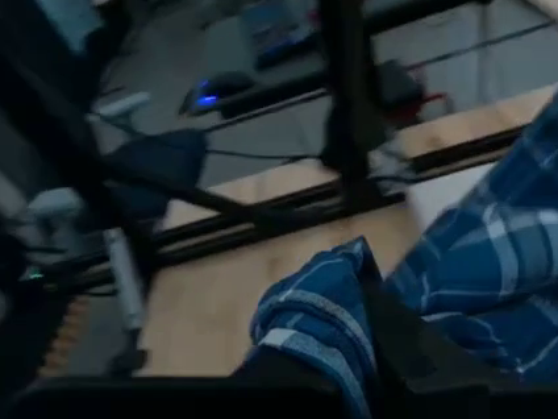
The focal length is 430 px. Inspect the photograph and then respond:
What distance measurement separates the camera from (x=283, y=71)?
954mm

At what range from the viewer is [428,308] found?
138mm

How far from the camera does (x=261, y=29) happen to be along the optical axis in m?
1.09

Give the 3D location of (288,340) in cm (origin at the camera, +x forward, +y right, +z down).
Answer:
(6.9, 0.2, 2.1)

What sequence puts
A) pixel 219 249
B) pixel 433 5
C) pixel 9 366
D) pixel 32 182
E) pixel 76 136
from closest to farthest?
1. pixel 76 136
2. pixel 219 249
3. pixel 433 5
4. pixel 32 182
5. pixel 9 366

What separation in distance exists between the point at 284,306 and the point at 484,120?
744 millimetres

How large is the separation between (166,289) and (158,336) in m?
0.09

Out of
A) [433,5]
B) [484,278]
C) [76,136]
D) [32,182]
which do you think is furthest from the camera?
[32,182]

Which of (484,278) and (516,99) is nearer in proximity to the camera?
(484,278)

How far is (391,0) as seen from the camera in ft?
2.94

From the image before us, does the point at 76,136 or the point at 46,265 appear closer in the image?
the point at 76,136

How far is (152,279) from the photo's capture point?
2.335 feet

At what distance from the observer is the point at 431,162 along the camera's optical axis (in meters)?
0.67

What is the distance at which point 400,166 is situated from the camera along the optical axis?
668 mm

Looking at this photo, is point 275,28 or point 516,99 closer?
point 516,99

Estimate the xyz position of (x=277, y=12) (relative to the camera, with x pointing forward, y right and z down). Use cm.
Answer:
(114.6, -0.4, -52.3)

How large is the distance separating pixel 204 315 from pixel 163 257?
15.2 cm

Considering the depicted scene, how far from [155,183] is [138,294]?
0.17 metres

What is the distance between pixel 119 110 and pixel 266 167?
1162 mm

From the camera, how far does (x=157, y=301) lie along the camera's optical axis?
670 mm

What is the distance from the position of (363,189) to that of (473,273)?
515 millimetres

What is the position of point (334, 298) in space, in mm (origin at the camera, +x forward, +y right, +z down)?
(87, 11, 18)

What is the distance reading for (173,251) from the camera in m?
0.73
